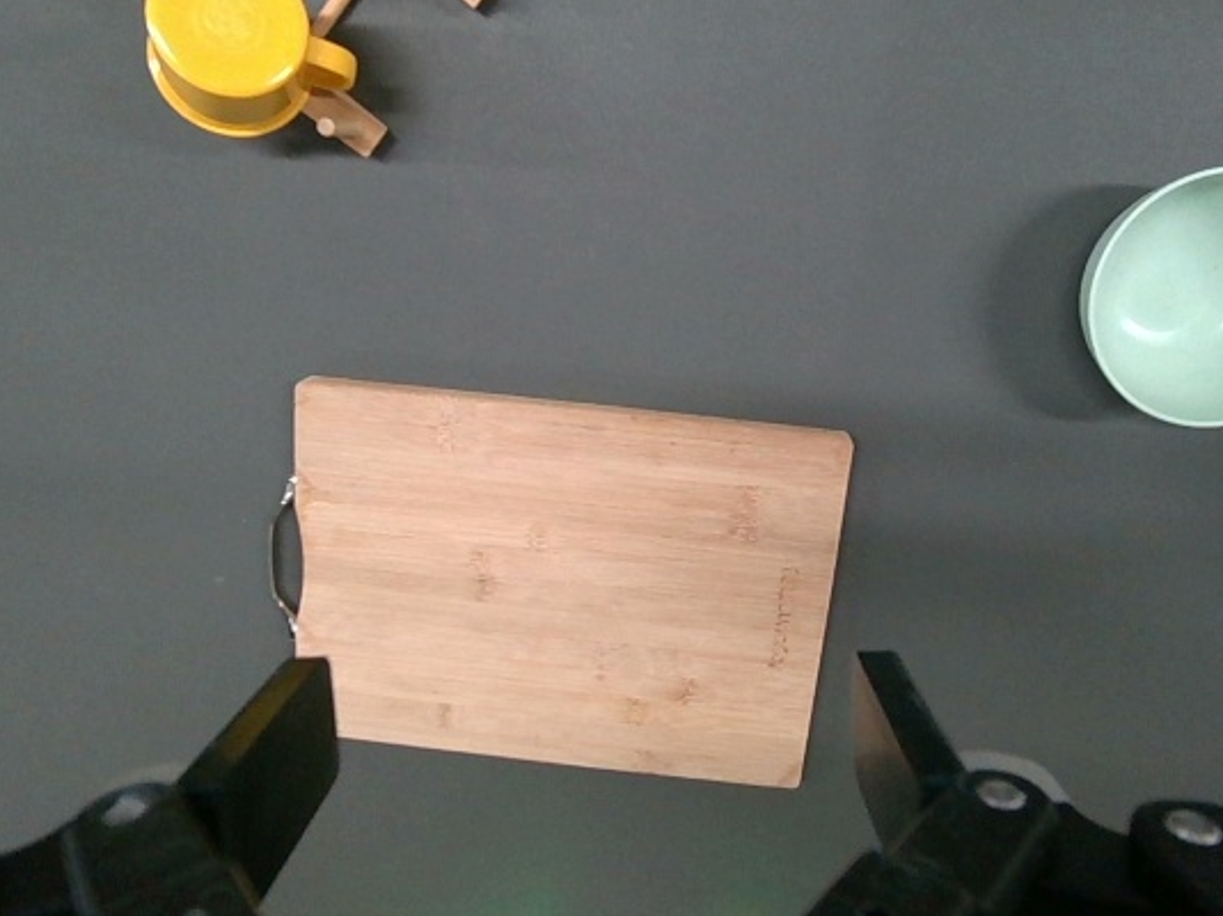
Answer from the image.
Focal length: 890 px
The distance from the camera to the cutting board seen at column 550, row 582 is 547 millimetres.
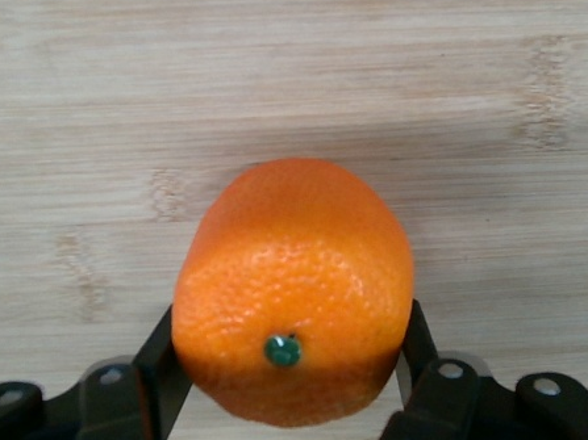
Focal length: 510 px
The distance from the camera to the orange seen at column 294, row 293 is 114 millimetres.
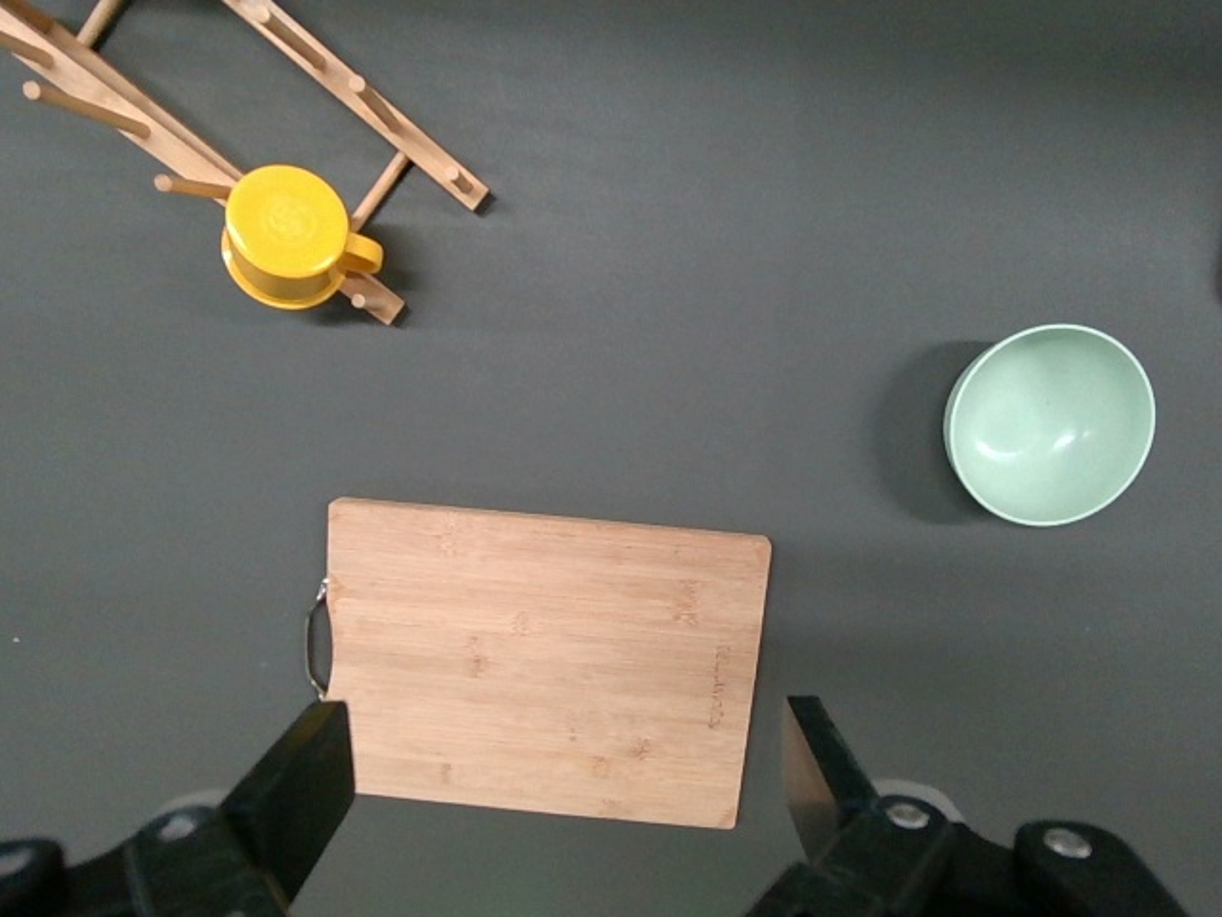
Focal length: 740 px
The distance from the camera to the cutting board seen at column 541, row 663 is 568 millimetres.
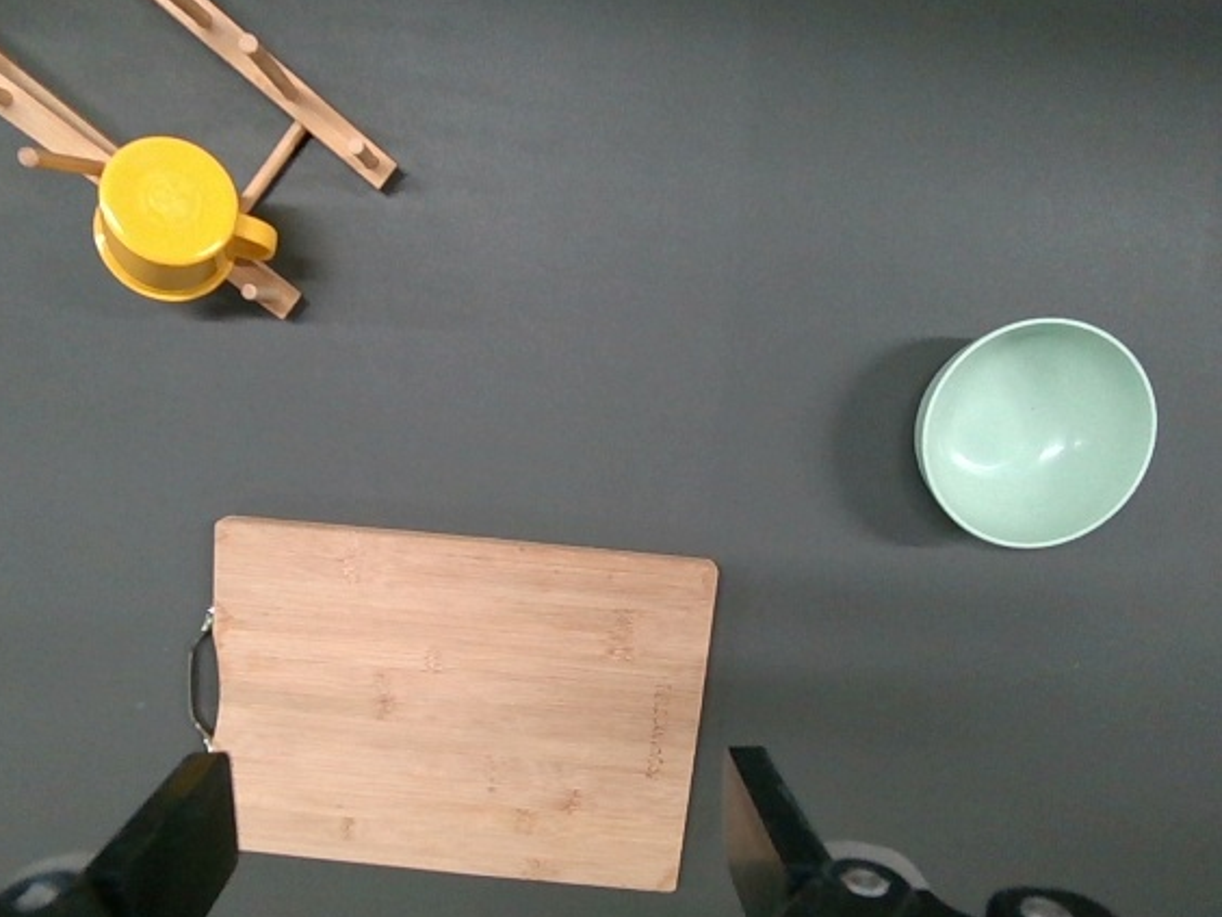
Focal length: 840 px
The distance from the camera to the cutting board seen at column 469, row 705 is 568 millimetres.
